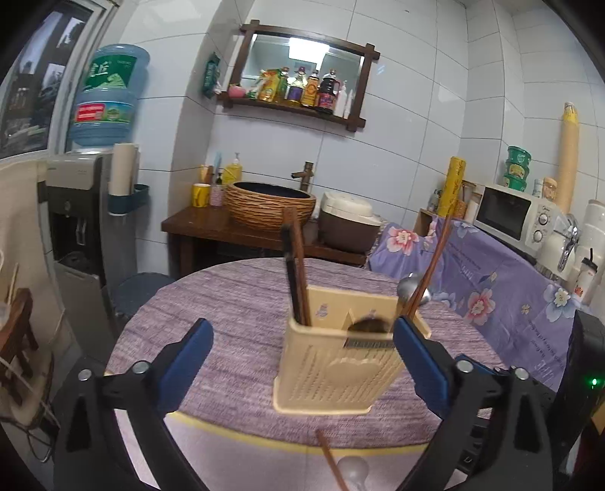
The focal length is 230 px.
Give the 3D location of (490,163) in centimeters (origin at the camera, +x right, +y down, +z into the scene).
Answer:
(103.4, -49.4, 89.1)

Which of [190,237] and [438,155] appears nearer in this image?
[190,237]

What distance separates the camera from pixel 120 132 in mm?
545

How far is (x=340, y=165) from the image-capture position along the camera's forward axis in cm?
117.0

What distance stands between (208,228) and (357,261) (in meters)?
0.561

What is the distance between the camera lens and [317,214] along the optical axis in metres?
1.184

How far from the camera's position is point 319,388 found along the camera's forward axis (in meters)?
0.218

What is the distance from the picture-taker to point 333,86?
2.973 ft

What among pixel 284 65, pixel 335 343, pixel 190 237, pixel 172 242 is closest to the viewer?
pixel 335 343

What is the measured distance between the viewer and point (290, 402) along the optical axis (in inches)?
9.08

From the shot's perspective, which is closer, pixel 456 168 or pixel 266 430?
pixel 266 430

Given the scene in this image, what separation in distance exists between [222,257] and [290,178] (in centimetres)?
53.6

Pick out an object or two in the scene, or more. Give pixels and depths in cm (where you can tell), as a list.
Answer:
- water dispenser (95, 170)
- metal spoon (412, 289): 24.7 cm
- rice cooker (348, 223): 78.1 cm
- woven basin (270, 204): 79.0 cm
- microwave (514, 215)
- beige perforated utensil holder (333, 363): 19.7 cm

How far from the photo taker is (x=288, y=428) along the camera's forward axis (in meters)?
0.217

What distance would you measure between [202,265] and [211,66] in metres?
0.876

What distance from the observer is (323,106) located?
3.057ft

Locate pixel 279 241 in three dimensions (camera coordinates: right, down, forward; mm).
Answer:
(-83, -40, 806)

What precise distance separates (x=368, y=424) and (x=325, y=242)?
68.1cm
